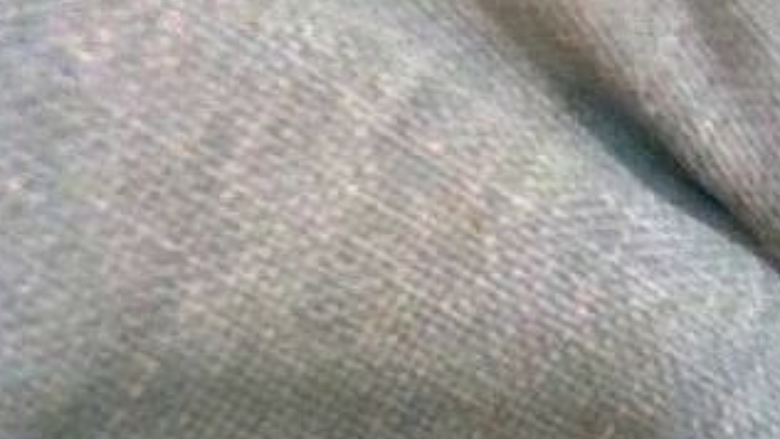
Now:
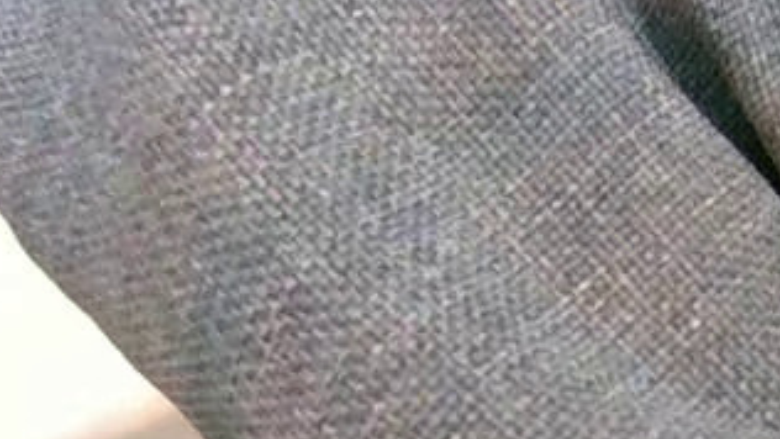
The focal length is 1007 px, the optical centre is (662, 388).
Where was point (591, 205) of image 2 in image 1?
moved
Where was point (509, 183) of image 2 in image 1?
moved
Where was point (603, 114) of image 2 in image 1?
moved
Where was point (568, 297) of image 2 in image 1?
moved
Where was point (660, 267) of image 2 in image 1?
moved
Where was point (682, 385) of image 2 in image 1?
moved
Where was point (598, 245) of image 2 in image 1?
moved
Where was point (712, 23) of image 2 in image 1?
moved
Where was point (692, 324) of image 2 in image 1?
moved
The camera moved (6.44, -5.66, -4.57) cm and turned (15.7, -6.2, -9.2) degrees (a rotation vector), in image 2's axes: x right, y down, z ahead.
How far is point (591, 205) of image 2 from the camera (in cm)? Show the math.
Match in image 1: it moved, so can't triangulate
Estimated depth: about 7.0 cm
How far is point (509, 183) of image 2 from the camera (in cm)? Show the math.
Match in image 1: it moved, so can't triangulate
Estimated depth: about 6.9 cm
